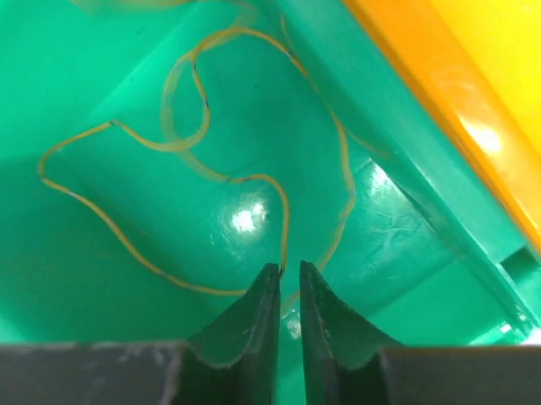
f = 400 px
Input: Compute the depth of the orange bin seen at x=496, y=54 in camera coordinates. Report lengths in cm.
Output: About 14.2 cm.
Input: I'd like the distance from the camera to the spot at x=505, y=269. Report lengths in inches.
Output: It's about 3.6 in away.
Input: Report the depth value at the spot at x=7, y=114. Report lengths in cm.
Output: I'd say 13.3 cm.
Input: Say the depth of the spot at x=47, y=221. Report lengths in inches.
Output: 6.0 in, roughly.
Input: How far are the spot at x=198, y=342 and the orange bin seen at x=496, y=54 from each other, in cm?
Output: Around 14.1 cm.
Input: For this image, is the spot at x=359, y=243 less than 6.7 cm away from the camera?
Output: no
